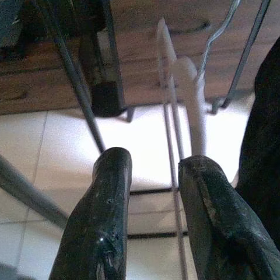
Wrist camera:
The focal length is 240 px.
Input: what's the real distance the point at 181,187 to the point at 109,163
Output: About 2.9 cm apart.
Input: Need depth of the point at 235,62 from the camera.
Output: I'd estimate 83.7 cm.
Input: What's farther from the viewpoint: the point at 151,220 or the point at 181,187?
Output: The point at 151,220, I'd say.
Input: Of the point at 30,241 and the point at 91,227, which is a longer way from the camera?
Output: That's the point at 30,241.
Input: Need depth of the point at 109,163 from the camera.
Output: The depth is 8.5 cm.
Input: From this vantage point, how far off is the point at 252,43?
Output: 77.0 cm, roughly.
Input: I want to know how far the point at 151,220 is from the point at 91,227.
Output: That's roughly 81.7 cm.
